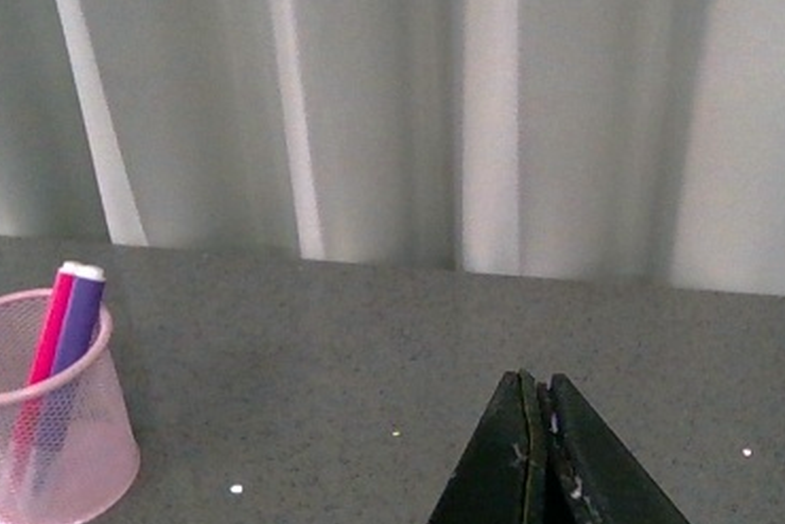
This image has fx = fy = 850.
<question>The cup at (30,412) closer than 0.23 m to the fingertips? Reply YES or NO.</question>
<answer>NO</answer>
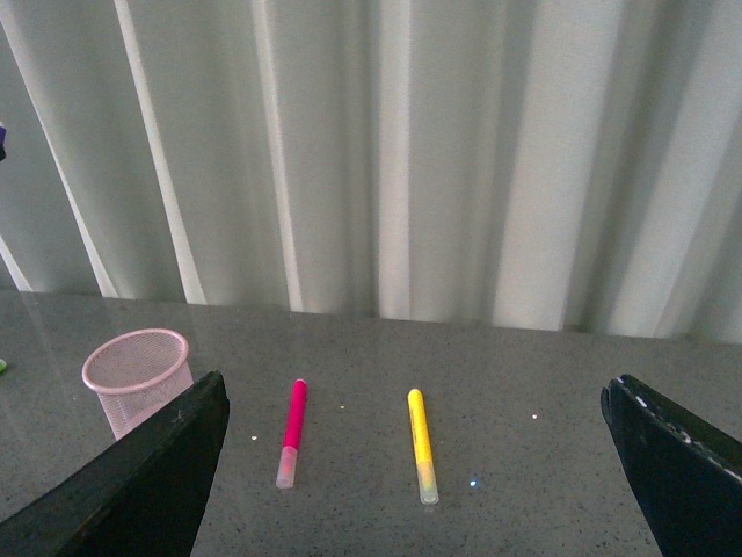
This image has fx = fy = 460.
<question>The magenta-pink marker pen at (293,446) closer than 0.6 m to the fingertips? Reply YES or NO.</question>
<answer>YES</answer>
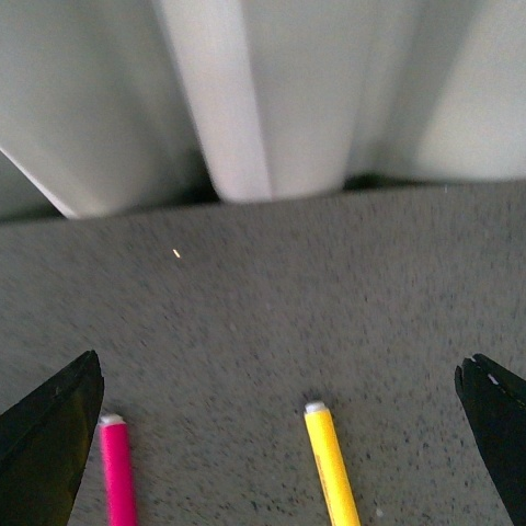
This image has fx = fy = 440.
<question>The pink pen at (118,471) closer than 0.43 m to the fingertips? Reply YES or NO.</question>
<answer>YES</answer>
